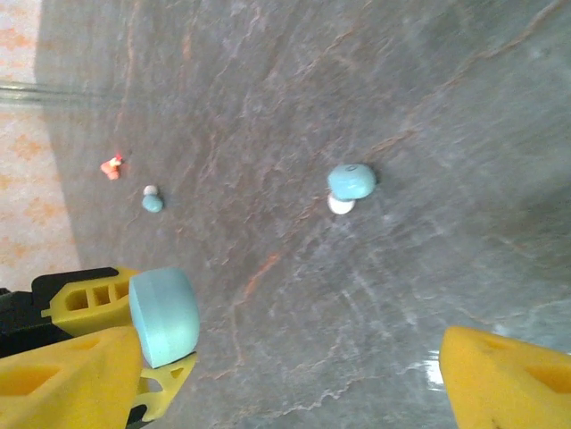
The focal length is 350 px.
**Question:** Would a leftward sideways sweep of the gripper, in the camera's view, be the direction that could clip the coral-pink earbud seen at (111, 166)?
**Answer:** Yes

**Question:** Were the case seen at (163, 315) exchanged with an item placed at the very middle of the picture, in which direction, left or right, would the item be carried?
**Answer:** Left

